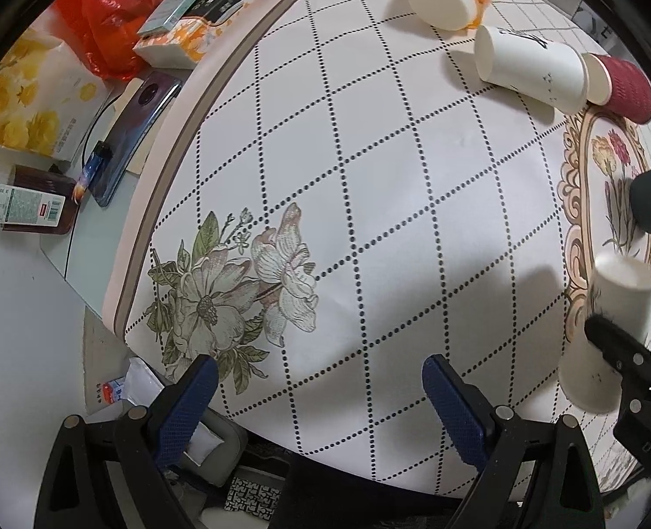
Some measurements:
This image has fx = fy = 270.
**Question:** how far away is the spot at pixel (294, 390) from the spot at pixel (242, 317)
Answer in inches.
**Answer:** 2.6 in

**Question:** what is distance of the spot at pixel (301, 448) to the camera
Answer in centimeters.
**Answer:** 17.4 cm

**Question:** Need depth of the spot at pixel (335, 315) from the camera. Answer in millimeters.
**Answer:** 174 mm

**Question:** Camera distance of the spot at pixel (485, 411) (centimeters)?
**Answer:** 6.6 cm

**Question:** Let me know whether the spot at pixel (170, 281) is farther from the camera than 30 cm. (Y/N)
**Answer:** N

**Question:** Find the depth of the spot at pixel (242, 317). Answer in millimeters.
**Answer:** 184 mm

